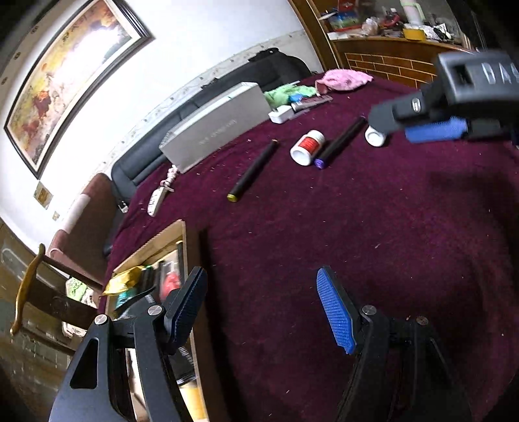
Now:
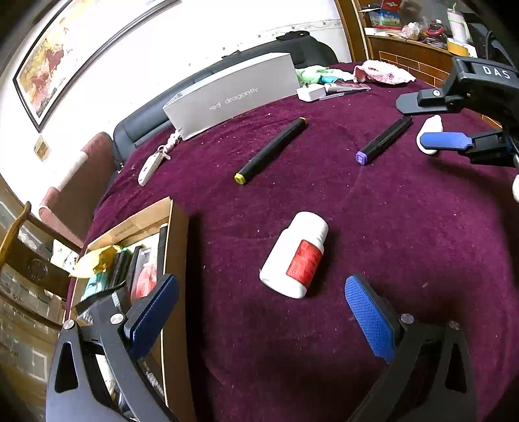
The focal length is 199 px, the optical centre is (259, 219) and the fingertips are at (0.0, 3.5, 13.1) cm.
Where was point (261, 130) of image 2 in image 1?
[244, 156]
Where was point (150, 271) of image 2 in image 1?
[174, 277]
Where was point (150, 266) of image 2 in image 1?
[173, 273]
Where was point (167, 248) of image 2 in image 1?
[185, 256]
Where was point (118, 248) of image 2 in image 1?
[142, 267]
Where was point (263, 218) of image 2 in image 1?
[253, 223]
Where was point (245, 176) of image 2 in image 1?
[236, 195]
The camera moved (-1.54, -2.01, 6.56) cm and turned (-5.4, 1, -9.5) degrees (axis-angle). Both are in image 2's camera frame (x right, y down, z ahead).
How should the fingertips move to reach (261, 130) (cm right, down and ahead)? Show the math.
Same point in image 1: (244, 156)
Lens distortion: small
With the camera's turn undone = (244, 156) rotated by (5.4, -1, 9.5) degrees = (253, 133)
Disparity in x = 253 − 261 = -8 px, too small to triangulate
Depth by eye ≈ 30.5 cm
Right of the camera ≈ 0.3 cm
Down from the camera ≈ -14.6 cm
Offset = (right, down, depth) − fingertips = (0.3, -14.6, 30.5) − (0.0, 3.5, 13.1) = (0.3, -18.1, 17.4) cm
Between the fingers? no
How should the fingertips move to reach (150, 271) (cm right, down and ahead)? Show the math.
Same point in image 1: (174, 277)
Lens distortion: too large to triangulate
Depth by eye ≈ 18.4 cm
Right of the camera ≈ -11.5 cm
Down from the camera ≈ 5.5 cm
Offset = (right, down, depth) − fingertips = (-11.5, 5.5, 18.4) − (0.0, 3.5, 13.1) = (-11.5, 2.0, 5.3) cm
Between the fingers? no
